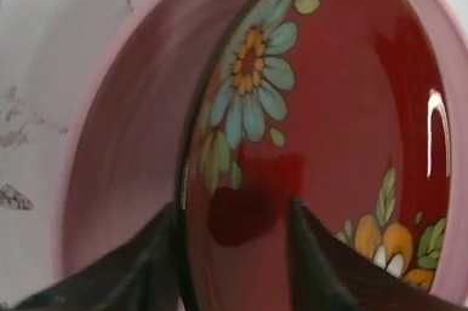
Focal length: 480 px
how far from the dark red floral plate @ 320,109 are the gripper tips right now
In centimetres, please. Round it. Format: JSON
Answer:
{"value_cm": 5}
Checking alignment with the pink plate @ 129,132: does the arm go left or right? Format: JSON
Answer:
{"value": "left"}
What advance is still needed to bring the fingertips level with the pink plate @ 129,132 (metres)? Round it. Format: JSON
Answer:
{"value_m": 0.02}
